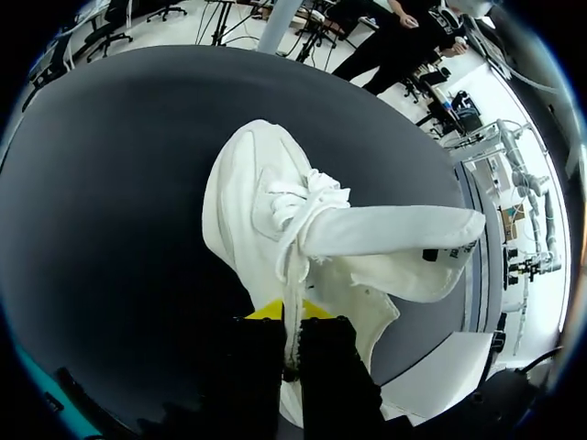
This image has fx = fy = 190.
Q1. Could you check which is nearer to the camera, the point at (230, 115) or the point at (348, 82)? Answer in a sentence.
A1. In the comparison between the point at (230, 115) and the point at (348, 82), the closer to the camera is the point at (230, 115).

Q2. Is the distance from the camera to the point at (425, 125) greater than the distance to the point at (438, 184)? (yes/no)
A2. Yes.

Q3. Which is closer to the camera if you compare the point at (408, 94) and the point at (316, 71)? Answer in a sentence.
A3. Between the point at (408, 94) and the point at (316, 71), the one more in the foreground is the point at (316, 71).

